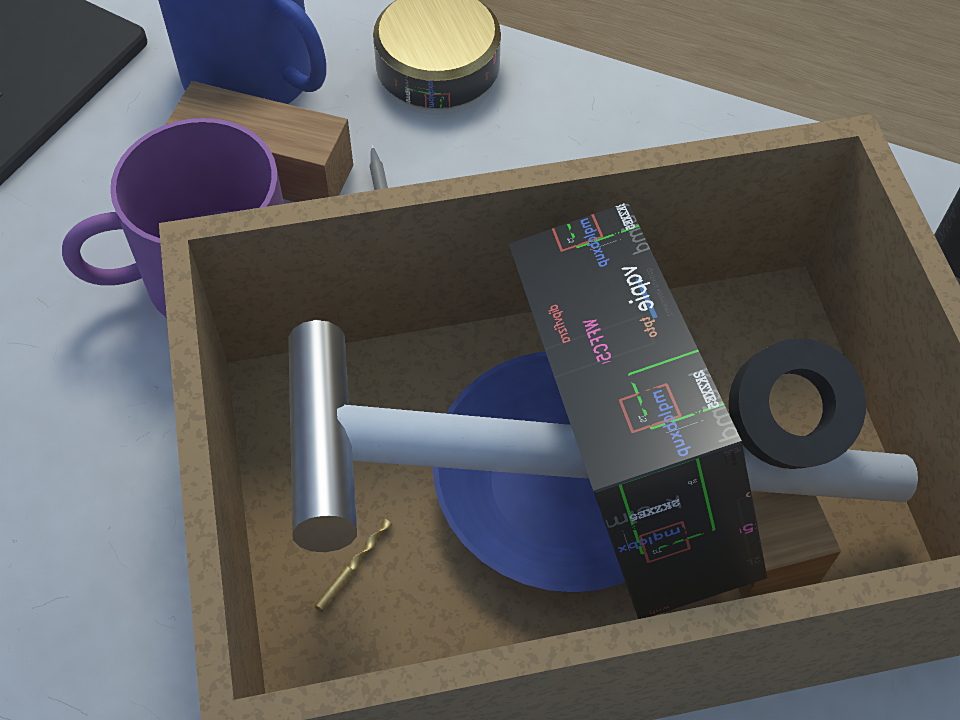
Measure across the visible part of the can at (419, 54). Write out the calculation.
True span: about 8.1 cm
Edges: (375, 54), (499, 54)
Span in the image = 499 - 375 = 124 px
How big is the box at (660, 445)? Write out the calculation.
True span: about 19.2 cm
Edges: (581, 218), (712, 595)
Span in the image = sqrt((712 - 581)^2 + (595 - 218)^2) = 399 px
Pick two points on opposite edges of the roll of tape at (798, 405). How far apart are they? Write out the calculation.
True span: about 6.1 cm
Edges: (771, 345), (825, 463)
Span in the image = sqrt((825 - 771)^2 + (463 - 345)^2) = 130 px
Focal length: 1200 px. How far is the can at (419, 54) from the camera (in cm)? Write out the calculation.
Distance from the camera = focal length * true span / span in the image = 1200 * 8.1 / 124 = 78.4 cm
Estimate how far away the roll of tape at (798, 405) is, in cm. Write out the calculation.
Distance from the camera = focal length * true span / span in the image = 1200 * 6.1 / 130 = 56.3 cm
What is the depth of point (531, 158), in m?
0.784
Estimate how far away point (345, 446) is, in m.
0.516
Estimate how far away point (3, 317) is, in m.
0.715
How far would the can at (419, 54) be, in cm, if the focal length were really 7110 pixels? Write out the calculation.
Distance from the camera = focal length * true span / span in the image = 7110 * 8.1 / 124 = 464.4 cm
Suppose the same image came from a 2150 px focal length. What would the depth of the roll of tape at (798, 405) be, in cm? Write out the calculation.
Distance from the camera = focal length * true span / span in the image = 2150 * 6.1 / 130 = 100.9 cm
